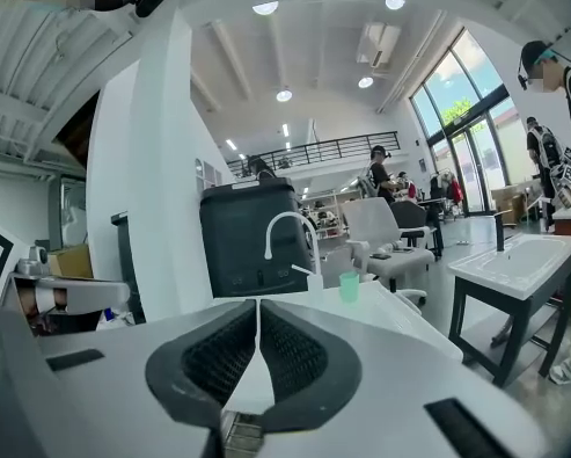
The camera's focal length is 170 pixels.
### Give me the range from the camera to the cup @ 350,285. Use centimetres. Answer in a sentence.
The cup @ 350,285 sits 60.9 centimetres from the camera.

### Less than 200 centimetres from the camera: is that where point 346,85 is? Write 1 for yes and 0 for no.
0

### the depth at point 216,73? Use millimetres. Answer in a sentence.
The distance from the camera to point 216,73 is 3731 millimetres.

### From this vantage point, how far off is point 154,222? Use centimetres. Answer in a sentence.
The z-distance from the camera to point 154,222 is 52.5 centimetres.

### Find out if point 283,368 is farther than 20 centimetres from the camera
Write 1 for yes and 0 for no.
0

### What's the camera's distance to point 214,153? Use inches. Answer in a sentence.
The camera sees point 214,153 at a depth of 114.3 inches.

